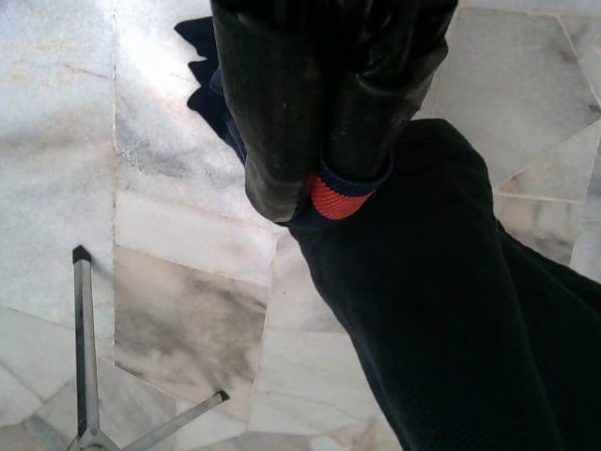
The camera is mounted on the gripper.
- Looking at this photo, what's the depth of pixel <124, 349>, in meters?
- 0.775m
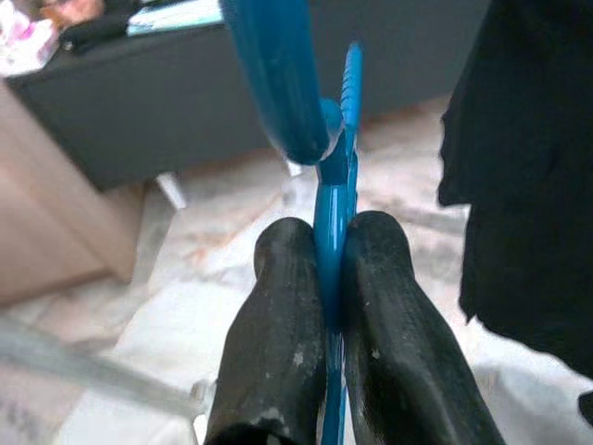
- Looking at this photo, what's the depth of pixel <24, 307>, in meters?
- 1.022m
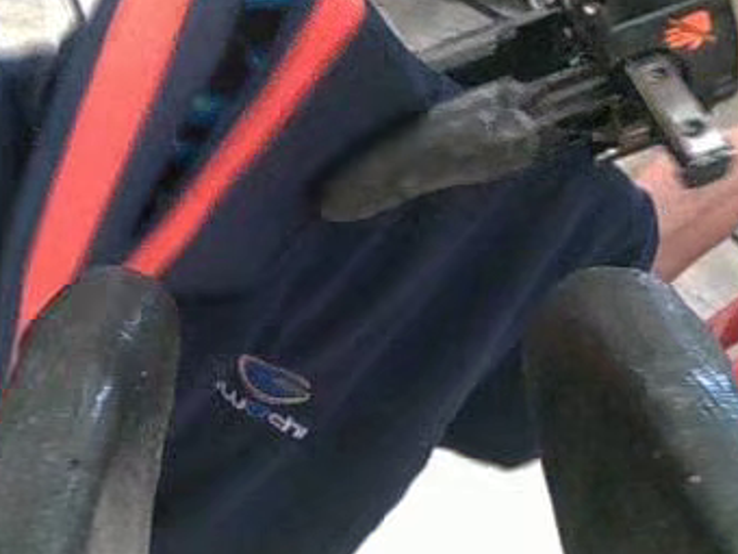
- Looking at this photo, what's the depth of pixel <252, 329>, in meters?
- 0.276m
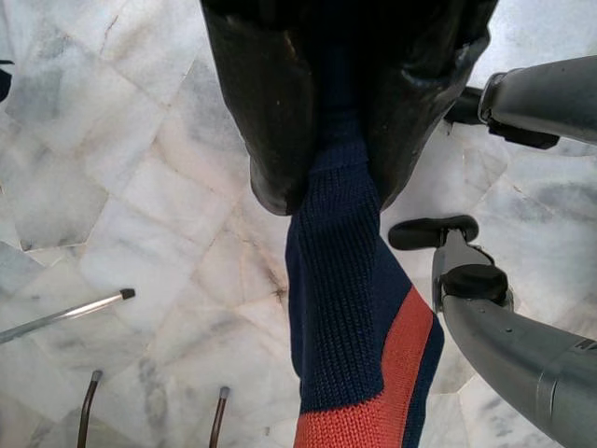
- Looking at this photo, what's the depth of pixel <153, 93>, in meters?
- 0.814m
